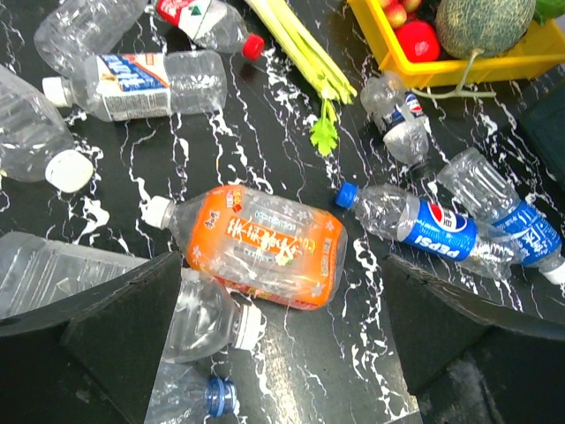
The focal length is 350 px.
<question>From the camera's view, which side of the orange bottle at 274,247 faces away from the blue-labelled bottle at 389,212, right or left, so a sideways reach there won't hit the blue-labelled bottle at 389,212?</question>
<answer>left</answer>
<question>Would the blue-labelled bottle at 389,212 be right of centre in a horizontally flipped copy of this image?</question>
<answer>no</answer>
